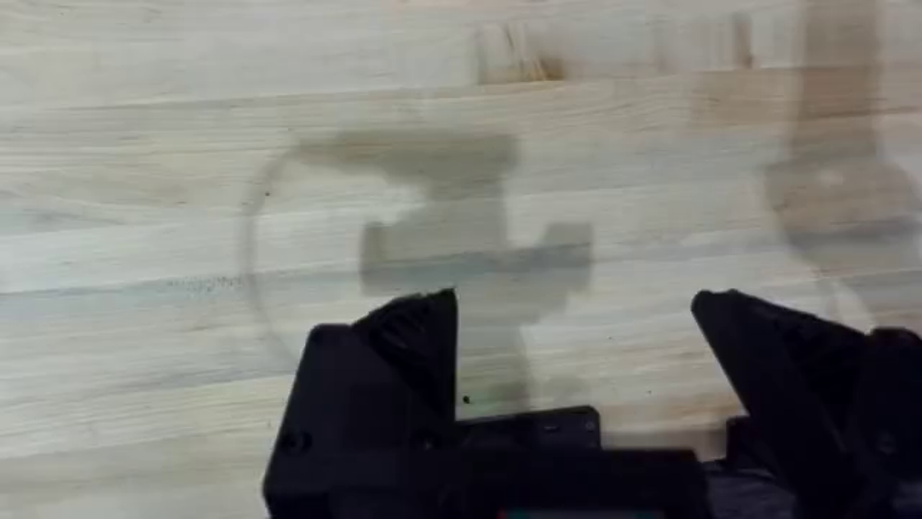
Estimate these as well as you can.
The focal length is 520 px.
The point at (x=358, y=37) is zero centimetres above the work surface.
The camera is forty-four centimetres above the work surface.
